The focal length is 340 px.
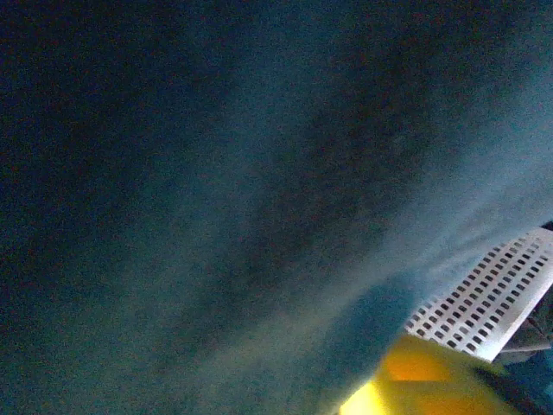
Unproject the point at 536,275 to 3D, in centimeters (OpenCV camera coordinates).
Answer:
(28.2, 7.4, 36.1)

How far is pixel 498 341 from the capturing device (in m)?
0.33

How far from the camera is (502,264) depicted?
381 millimetres

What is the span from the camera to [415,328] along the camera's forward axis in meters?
0.36

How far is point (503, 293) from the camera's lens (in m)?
0.36

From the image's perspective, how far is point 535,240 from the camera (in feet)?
1.29

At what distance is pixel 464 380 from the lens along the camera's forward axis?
0.06 meters

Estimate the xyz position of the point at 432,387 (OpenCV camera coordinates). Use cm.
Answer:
(2.7, 3.2, 5.8)

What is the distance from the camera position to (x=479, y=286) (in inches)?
14.57

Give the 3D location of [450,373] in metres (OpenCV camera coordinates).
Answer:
(0.032, 0.031, 0.062)

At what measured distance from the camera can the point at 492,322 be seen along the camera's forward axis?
340mm

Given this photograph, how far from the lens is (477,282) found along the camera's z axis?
37.4 cm
